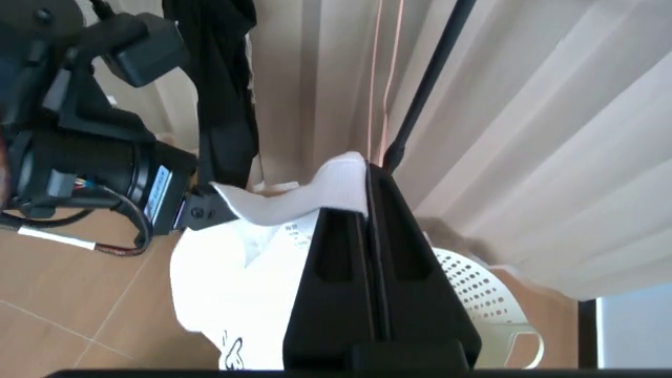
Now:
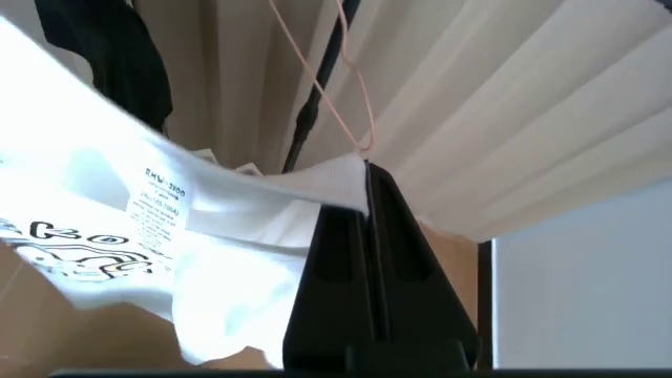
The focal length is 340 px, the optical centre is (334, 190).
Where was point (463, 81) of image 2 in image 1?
[558, 123]
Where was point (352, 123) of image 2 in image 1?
[435, 163]
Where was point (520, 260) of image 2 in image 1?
[633, 328]
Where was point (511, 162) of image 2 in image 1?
[618, 211]
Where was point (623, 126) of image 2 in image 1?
out of view
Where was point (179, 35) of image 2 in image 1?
[282, 82]
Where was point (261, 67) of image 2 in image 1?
[351, 110]
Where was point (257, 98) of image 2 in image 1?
[345, 137]
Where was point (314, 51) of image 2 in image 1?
[400, 99]
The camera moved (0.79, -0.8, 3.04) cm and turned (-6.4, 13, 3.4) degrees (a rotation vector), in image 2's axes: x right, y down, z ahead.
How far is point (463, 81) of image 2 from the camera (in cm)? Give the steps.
In image 1: (558, 123)
Lens distortion: small
With the camera's turn undone = (558, 123) rotated by (6.4, -13, -3.4) degrees = (460, 82)
Shift in x = 460 - 463 = -3 px, too small to triangulate
Depth: about 76.4 cm
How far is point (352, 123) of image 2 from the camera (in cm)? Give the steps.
In image 1: (435, 163)
Lens distortion: small
With the camera's turn undone = (435, 163) rotated by (6.4, -13, -3.4) degrees = (353, 122)
Shift in x = 353 - 352 = 1 px, too small to triangulate
Depth: about 99.5 cm
